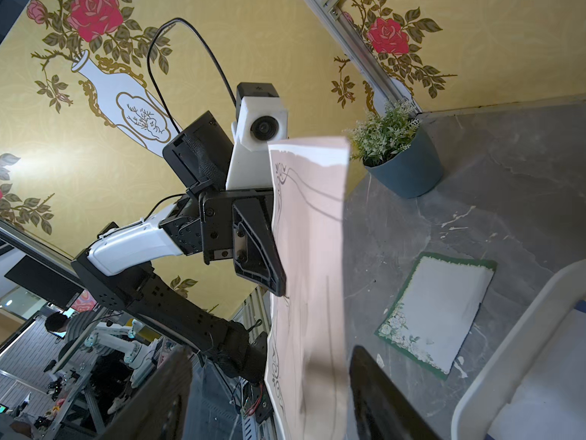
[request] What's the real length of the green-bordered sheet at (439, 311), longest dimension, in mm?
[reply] 168 millimeters
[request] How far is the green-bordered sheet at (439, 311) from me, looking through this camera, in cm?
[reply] 38.6 centimeters
